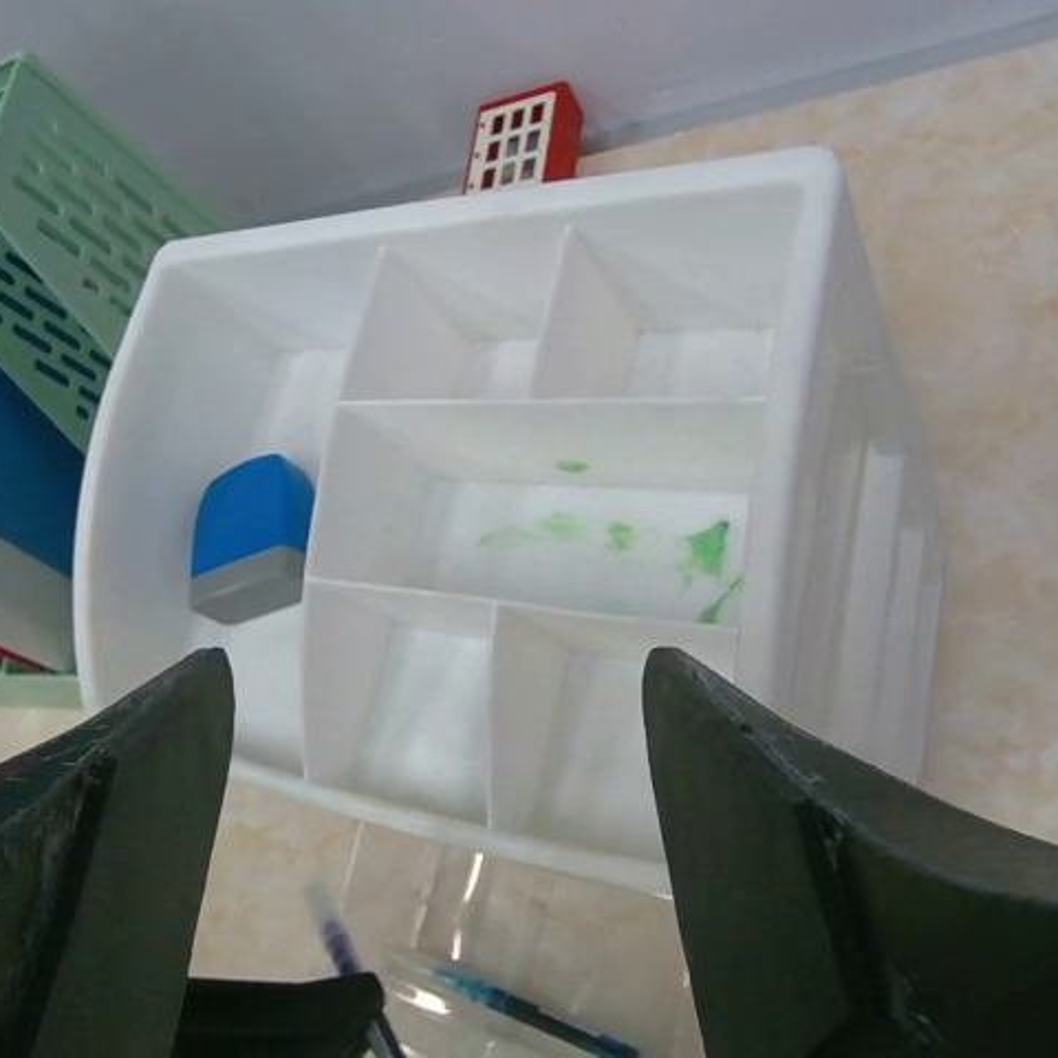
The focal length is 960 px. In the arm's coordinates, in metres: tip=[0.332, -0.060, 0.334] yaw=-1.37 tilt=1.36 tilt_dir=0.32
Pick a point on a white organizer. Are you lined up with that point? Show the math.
White organizer: pixel (569, 375)
Where the gripper would land, going straight down: (812, 880)
Offset right in the picture ≈ -0.006 m
Offset up in the picture ≈ 0.107 m
Picture right, in the arm's axes = (cos(yaw), sin(yaw)) = (cos(-1.37), sin(-1.37)) = (0.199, -0.980)
Picture up, in the arm's axes = (-sin(yaw), cos(yaw)) = (0.980, 0.199)
Move = offset right · picture right + offset up · picture up = -0.006 · (0.199, -0.980) + 0.107 · (0.980, 0.199) = (0.104, 0.027) m
Target = tip + move = (0.332, -0.060) + (0.104, 0.027) = (0.436, -0.033) m
Distance to move = √(0.104² + 0.027²) = 0.107 m
Lined up (within 0.02 m)? 0.107 ≥ 0.02, so no
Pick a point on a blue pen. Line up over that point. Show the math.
Blue pen: pixel (519, 1008)
Where the gripper would land, going straight down: (812, 880)
Offset right in the picture ≈ -0.139 m
Offset up in the picture ≈ -0.048 m
Picture right, in the arm's axes = (cos(yaw), sin(yaw)) = (cos(-1.37), sin(-1.37)) = (0.199, -0.980)
Picture up, in the arm's axes = (-sin(yaw), cos(yaw)) = (0.980, 0.199)
Move = offset right · picture right + offset up · picture up = -0.139 · (0.199, -0.980) + (-0.048) · (0.980, 0.199) = (-0.075, 0.127) m
Target = tip + move = (0.332, -0.060) + (-0.075, 0.127) = (0.257, 0.067) m
Distance to move = √((-0.075)² + 0.127²) = 0.147 m
Already lined up (within 0.02 m)? 0.147 ≥ 0.02, so no
